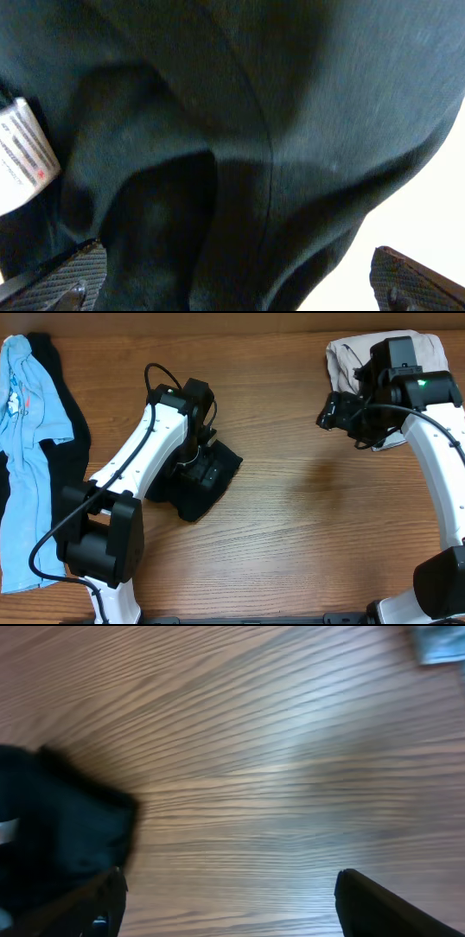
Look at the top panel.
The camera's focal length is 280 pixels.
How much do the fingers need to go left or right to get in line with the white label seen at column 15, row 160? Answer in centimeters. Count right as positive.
-7.1
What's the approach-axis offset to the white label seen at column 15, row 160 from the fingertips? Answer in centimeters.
0.8
